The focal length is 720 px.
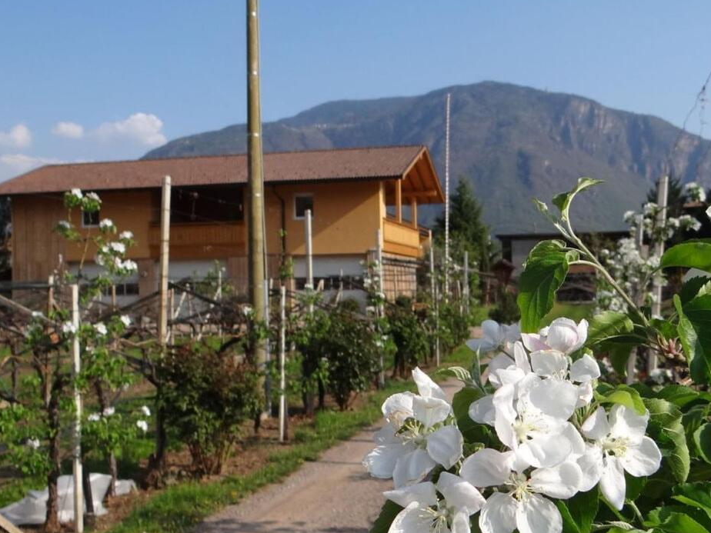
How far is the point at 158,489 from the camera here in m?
6.61

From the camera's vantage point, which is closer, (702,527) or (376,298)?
(702,527)

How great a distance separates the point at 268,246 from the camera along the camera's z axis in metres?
24.2

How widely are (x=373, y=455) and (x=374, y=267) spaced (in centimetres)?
1146

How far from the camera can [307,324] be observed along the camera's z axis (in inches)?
361

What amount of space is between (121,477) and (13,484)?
117 centimetres

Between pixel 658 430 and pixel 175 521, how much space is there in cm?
542

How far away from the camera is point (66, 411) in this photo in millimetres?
5485

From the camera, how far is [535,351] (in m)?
0.90

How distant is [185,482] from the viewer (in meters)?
6.73

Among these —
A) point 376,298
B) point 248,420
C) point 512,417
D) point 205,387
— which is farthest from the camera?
point 376,298

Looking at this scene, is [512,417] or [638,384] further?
[638,384]

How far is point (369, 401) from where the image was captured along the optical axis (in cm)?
1078

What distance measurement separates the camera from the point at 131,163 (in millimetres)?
27357

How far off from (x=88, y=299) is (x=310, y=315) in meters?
3.69

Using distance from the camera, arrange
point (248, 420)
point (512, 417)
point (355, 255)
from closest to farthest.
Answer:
1. point (512, 417)
2. point (248, 420)
3. point (355, 255)

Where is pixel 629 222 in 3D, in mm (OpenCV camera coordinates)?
(3127, -500, 8203)

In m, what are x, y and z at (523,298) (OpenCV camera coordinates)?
(0.24, 0.05, 1.03)

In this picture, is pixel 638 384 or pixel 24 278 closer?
pixel 638 384

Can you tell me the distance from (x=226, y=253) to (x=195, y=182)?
105 inches

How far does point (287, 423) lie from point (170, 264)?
17.2 metres

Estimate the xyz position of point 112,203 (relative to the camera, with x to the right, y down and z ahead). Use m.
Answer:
(-8.65, -2.25, 25.64)

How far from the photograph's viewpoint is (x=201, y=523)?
5.71 meters
